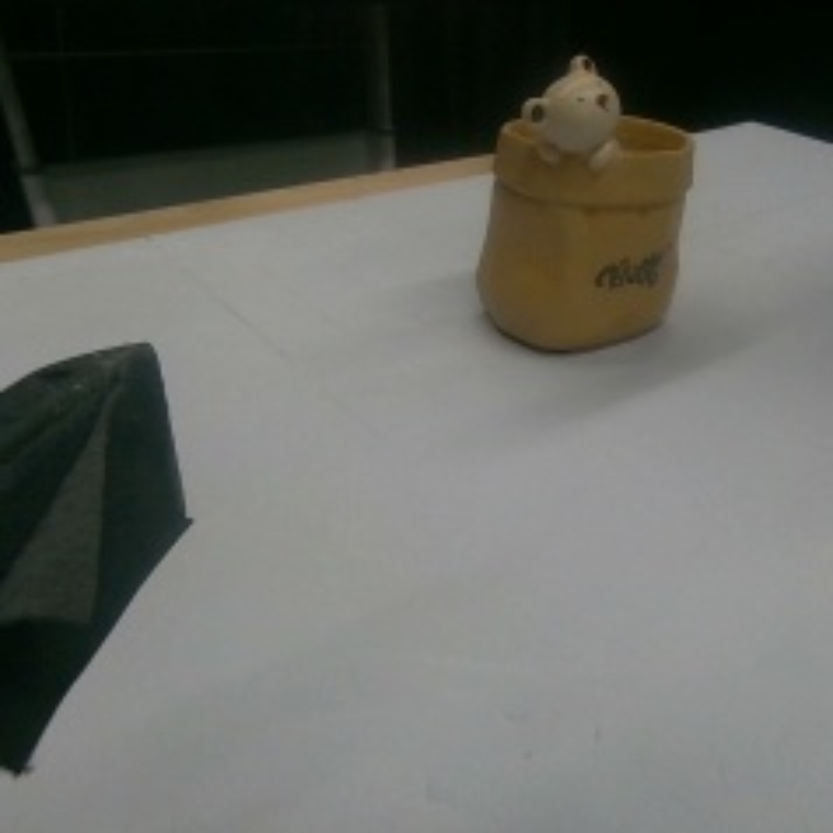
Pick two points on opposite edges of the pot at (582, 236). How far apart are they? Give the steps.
Physical size: about 7.3 cm
Opposite edges: (492, 219), (676, 247)
Size in pixels = sqrt((676 - 492)^2 + (247 - 219)^2) = 186 px
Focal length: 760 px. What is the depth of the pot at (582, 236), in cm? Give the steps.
Distance from the camera = focal length * physical size / size in pixels = 760 * 7.3 / 186 = 29.8 cm
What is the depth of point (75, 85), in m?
1.420
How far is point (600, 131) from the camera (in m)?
0.253
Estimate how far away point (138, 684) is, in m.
0.166
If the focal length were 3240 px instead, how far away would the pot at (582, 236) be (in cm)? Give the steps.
Distance from the camera = focal length * physical size / size in pixels = 3240 * 7.3 / 186 = 127.2 cm
